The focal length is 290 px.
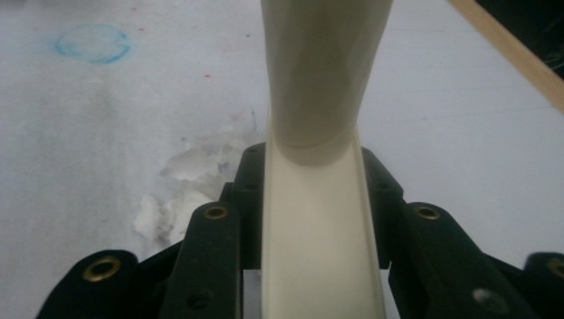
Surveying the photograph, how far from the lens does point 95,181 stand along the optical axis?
15.0 cm

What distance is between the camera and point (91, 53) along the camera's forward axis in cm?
20.2

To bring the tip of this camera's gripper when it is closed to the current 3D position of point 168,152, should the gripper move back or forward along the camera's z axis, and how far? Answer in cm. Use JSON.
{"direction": "forward", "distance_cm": 5.6}

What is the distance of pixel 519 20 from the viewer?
3.982ft

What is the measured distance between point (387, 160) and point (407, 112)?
0.186 ft

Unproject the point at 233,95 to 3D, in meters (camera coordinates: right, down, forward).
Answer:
(-0.034, -0.045, 0.204)

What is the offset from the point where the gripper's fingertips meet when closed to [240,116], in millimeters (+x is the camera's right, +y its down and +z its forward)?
(-37, -35, 82)

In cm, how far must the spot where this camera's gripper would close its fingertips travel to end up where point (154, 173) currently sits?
9.1

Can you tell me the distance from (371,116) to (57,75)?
216 mm

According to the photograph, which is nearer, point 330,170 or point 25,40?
point 330,170

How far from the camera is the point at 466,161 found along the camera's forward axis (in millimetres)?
208

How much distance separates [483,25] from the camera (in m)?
0.381

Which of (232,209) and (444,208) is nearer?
(232,209)

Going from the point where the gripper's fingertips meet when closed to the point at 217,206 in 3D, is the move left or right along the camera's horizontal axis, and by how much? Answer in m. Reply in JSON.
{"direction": "left", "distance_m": 0.025}

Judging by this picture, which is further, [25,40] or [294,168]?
[25,40]

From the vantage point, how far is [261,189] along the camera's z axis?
0.084 meters

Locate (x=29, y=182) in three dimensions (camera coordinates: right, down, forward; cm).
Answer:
(-12.6, 1.2, 14.4)

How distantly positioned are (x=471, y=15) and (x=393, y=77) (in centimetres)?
24.8

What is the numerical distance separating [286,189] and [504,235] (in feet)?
0.563

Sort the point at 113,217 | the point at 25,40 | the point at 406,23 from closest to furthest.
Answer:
1. the point at 113,217
2. the point at 25,40
3. the point at 406,23

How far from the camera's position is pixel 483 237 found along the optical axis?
0.175m

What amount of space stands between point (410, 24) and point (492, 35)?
0.143m

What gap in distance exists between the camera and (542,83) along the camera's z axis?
32.3 cm

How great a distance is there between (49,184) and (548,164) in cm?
33.5

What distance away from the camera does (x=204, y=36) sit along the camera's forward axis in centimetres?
23.5

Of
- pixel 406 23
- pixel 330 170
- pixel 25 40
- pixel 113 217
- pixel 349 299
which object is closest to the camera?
pixel 349 299

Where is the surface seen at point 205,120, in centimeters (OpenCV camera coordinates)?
(-4.9, -2.5, 18.7)
